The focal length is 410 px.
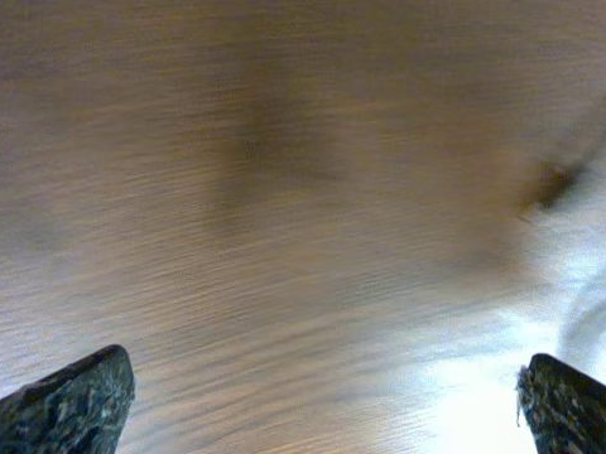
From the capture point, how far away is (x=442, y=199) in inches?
5.34

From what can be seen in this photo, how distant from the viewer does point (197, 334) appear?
13.7 cm

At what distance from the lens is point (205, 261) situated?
0.430 feet

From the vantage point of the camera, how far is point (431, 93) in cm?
12.6

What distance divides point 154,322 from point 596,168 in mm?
162

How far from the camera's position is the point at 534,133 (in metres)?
0.134

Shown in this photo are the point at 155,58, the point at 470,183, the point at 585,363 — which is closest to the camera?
the point at 155,58

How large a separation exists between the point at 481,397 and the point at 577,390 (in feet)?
0.321

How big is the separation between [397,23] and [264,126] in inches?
1.97

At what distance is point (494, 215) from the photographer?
0.140 m

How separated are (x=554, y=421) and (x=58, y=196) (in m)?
0.136

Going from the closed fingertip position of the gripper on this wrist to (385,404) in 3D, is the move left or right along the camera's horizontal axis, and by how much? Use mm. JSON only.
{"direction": "right", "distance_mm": 25}

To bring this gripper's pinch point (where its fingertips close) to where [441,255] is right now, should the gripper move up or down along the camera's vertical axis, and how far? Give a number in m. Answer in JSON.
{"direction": "up", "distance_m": 0.024}

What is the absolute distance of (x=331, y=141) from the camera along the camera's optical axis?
126 mm

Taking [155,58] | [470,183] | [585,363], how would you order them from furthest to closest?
[585,363], [470,183], [155,58]

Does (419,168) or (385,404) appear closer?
(419,168)

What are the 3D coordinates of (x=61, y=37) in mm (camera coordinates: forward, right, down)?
(111, -62, -49)

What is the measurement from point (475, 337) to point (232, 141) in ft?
0.373

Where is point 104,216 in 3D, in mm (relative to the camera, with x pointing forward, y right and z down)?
(124, -57, -3)

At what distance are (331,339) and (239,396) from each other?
0.038 meters

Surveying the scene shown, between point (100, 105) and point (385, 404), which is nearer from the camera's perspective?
point (100, 105)

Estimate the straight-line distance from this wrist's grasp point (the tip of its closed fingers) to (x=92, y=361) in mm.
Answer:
51

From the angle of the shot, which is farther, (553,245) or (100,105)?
(553,245)

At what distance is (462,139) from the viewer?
0.131 meters

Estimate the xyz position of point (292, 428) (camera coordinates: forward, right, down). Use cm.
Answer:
(15.2, -0.4, 7.4)

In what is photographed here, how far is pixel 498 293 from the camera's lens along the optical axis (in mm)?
148

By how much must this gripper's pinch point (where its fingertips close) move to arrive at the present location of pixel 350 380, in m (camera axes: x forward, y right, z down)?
(0.055, 0.010, 0.023)
